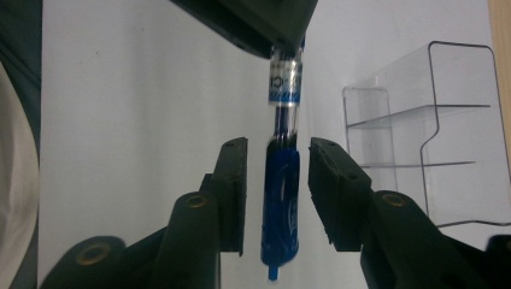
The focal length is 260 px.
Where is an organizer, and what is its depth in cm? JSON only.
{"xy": [424, 133], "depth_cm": 17.8}
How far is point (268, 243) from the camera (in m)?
0.104
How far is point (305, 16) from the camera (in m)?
0.080
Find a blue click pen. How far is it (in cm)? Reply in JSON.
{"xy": [279, 243], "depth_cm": 10.2}
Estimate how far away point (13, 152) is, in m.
0.188
